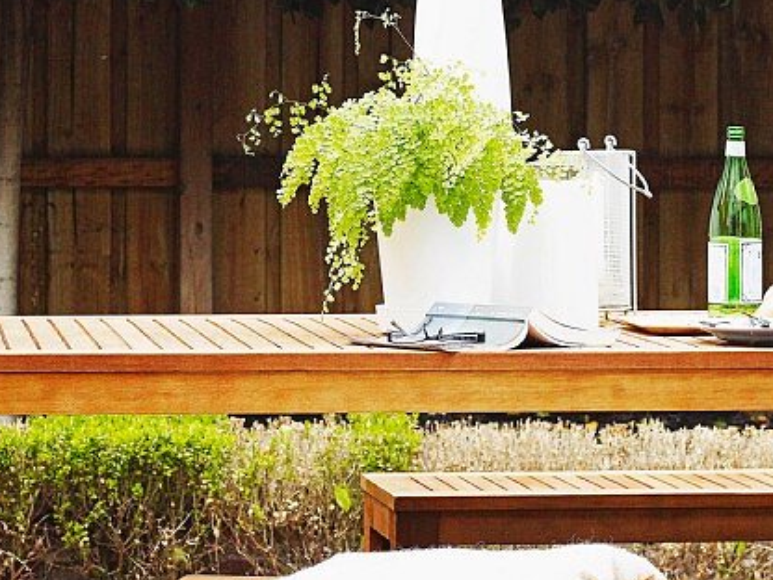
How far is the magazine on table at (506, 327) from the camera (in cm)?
358.0
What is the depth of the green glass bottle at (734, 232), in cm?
395.5
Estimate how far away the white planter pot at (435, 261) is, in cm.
368.8
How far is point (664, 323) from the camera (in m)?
3.945
